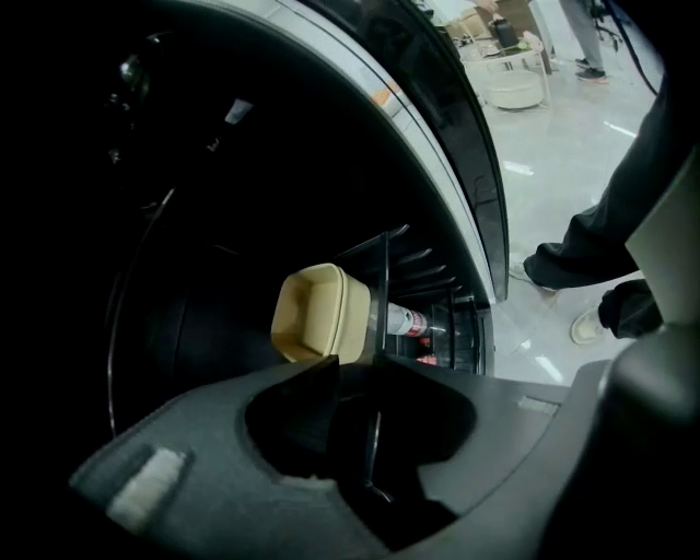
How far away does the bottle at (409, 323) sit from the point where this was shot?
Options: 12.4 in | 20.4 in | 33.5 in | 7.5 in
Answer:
12.4 in
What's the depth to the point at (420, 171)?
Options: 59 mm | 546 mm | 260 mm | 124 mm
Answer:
124 mm
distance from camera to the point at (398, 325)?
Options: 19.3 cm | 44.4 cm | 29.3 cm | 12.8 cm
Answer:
29.3 cm
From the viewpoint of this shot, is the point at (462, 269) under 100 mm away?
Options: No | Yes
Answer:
No
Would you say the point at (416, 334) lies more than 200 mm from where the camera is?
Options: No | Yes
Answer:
Yes
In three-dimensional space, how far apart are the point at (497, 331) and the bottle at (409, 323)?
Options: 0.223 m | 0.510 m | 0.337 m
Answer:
0.510 m
